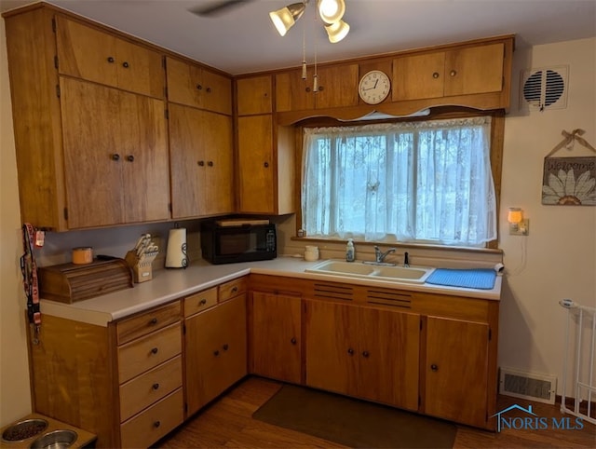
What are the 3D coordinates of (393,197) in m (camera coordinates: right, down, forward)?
(0.73, -0.20, 3.10)

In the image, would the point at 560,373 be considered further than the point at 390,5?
Yes

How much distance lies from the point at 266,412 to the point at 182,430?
542 mm

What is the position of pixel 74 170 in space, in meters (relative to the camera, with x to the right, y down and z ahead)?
(-1.19, -0.28, 2.15)

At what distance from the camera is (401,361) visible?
8.50ft

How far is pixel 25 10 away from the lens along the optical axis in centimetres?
204

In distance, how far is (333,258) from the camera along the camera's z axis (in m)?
3.36

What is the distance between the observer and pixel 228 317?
112 inches

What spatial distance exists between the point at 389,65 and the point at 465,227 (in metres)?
1.25

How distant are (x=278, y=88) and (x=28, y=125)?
172 centimetres

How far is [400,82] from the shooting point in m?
2.72

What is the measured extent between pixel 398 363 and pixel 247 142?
2021mm

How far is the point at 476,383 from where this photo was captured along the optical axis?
2.40m

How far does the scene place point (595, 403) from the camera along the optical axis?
266 cm

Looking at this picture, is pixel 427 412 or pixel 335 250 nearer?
pixel 427 412

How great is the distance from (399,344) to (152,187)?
1.89 m

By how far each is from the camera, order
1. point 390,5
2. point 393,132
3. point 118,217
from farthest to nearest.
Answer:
point 393,132 → point 118,217 → point 390,5

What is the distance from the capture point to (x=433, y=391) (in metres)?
2.52

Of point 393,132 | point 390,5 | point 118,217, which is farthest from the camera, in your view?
point 393,132

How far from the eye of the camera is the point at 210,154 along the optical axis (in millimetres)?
3148

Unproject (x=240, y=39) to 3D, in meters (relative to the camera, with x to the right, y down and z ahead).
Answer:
(-0.35, -1.14, 2.50)

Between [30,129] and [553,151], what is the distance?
3.12 metres

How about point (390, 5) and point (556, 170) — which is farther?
point (556, 170)
